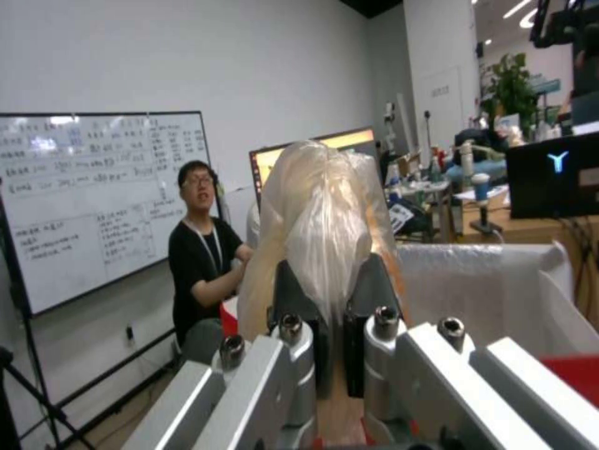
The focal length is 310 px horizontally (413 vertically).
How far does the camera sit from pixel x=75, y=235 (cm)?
192.5

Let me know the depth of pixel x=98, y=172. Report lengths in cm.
204.2

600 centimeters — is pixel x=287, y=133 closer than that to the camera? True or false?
true

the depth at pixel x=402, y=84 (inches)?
208.9

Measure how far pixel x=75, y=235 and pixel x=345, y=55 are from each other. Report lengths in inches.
170.8

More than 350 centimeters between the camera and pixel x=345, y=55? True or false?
true

